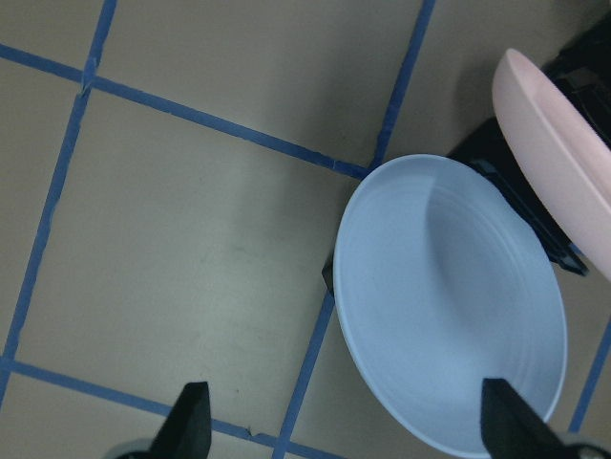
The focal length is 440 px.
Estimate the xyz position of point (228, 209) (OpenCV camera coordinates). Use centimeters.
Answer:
(-6.4, -1.7, 36.0)

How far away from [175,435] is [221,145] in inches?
10.69

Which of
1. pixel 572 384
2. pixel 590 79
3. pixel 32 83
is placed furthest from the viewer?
pixel 572 384

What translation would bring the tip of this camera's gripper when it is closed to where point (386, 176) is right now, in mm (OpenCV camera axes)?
(42, -96, 148)

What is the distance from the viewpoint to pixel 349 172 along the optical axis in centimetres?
36.2

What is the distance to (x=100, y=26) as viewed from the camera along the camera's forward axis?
0.342m

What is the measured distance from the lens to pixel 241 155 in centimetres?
35.6

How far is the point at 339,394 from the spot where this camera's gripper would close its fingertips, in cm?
23.3

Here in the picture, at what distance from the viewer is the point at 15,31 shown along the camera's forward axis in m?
0.340

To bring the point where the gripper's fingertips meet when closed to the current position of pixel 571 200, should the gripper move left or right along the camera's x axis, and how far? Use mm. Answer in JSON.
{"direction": "right", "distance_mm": 115}

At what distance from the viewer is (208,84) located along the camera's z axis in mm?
350

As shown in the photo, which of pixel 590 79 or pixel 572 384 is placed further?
pixel 572 384

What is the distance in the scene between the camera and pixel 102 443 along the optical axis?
1.217 feet

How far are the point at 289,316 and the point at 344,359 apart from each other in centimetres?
6.0

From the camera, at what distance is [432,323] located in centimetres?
34.1

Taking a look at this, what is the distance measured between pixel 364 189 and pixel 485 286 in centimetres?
14.0

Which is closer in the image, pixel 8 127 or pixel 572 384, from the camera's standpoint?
pixel 8 127

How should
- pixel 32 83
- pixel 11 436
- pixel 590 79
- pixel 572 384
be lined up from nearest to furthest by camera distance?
pixel 590 79 → pixel 32 83 → pixel 11 436 → pixel 572 384

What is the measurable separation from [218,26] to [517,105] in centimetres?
23.4

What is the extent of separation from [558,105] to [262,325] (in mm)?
274

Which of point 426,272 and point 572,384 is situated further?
point 572,384

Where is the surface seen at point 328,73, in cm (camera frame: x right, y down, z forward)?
(1.7, -12.6, 35.4)

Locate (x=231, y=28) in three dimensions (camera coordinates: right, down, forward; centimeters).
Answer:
(-6.0, -15.9, 34.7)

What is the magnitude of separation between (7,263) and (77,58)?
0.172 meters

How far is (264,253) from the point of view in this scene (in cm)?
36.4

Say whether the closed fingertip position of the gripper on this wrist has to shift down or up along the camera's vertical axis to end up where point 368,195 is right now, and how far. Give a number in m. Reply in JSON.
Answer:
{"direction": "up", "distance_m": 0.082}

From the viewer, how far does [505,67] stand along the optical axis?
251 millimetres
